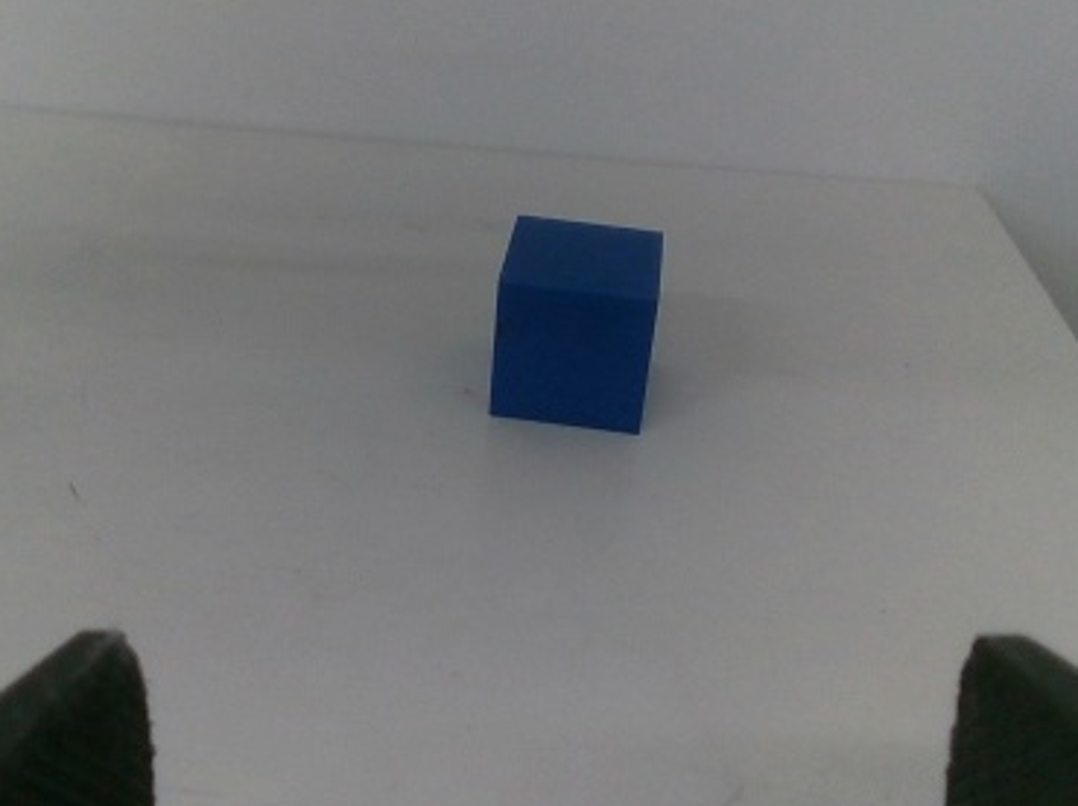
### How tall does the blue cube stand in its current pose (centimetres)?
I'd say 5.0 centimetres.

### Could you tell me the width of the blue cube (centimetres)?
About 5.0 centimetres across.

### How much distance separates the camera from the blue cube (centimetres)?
About 41.7 centimetres from the camera.

